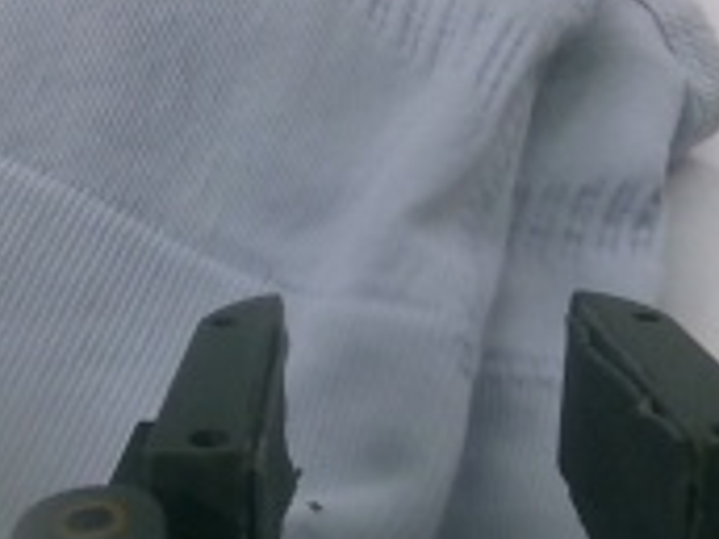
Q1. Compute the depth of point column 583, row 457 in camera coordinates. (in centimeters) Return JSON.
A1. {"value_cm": 9.4}

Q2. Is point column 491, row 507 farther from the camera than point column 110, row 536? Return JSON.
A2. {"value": true}

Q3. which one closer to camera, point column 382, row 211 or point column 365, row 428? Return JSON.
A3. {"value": "point column 365, row 428"}

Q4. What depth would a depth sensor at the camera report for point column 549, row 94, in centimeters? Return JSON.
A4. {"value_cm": 16.5}

